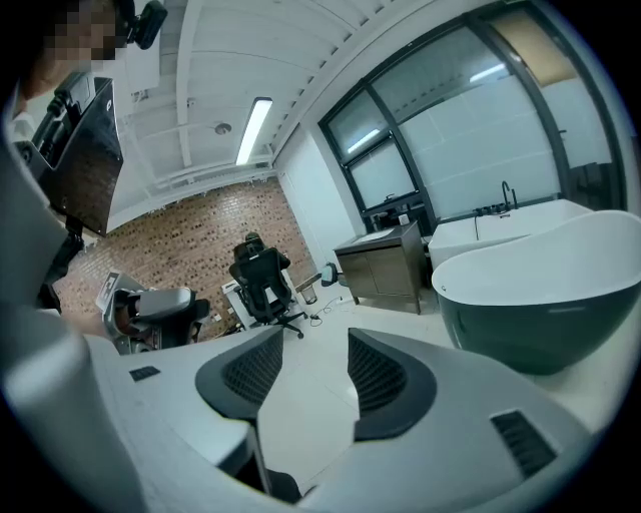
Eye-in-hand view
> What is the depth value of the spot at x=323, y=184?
2.10 meters, roughly.
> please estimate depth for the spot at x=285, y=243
It's roughly 2.88 meters from the lens.
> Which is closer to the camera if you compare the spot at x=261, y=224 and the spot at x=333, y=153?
It looks like the spot at x=333, y=153 is nearer.
